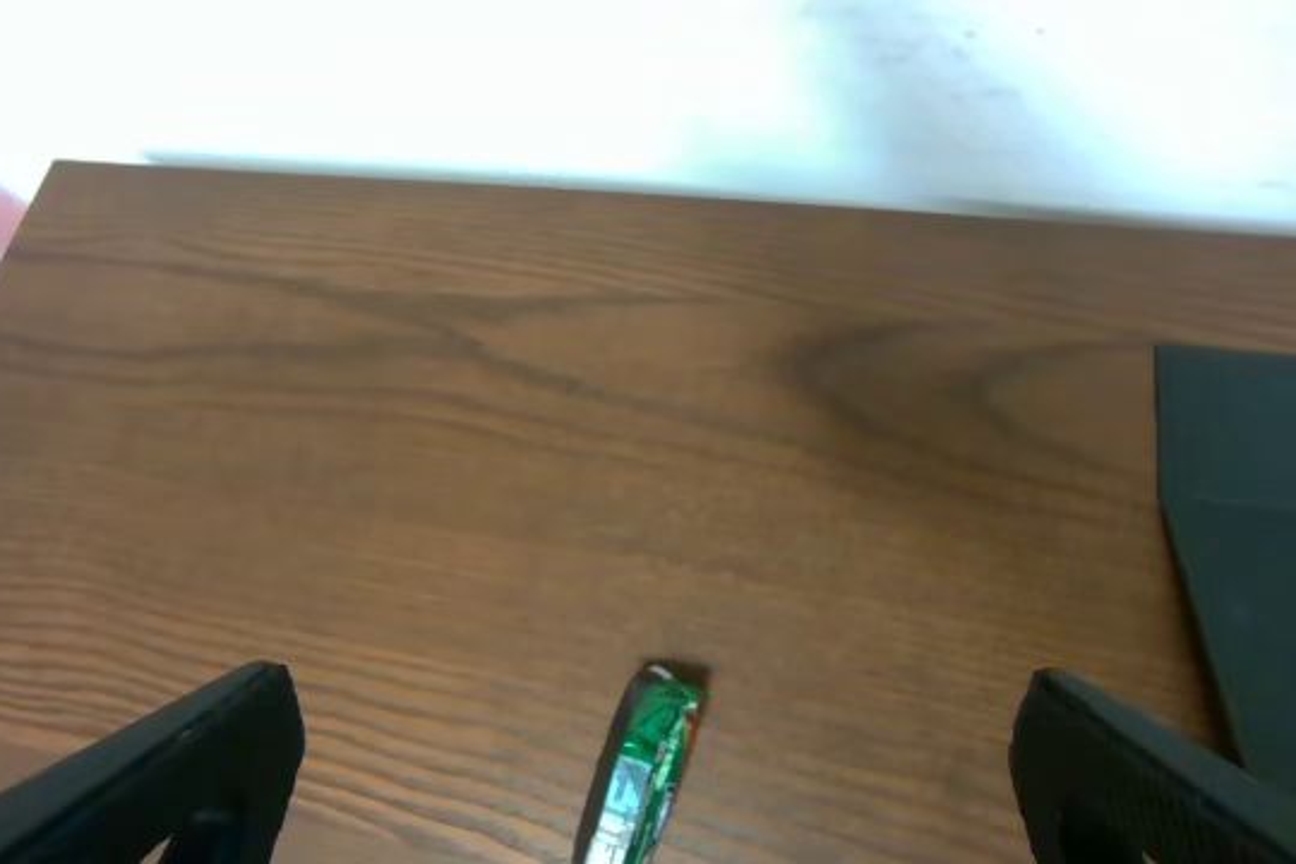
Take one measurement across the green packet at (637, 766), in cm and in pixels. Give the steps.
Physical size ≈ 3.5 cm
Edges: (602, 756), (680, 780)
Size in pixels = √((680 − 602)² + (780 − 756)²) = 82 px
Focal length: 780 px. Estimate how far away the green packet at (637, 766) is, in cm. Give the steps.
Distance from the camera = focal length × physical size ÷ size in pixels = 780 × 3.5 ÷ 82 = 33.3 cm
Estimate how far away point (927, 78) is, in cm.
37.3
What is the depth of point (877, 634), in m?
0.349
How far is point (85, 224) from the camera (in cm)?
51.1
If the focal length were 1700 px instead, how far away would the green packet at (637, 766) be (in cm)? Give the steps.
Distance from the camera = focal length × physical size ÷ size in pixels = 1700 × 3.5 ÷ 82 = 72.6 cm
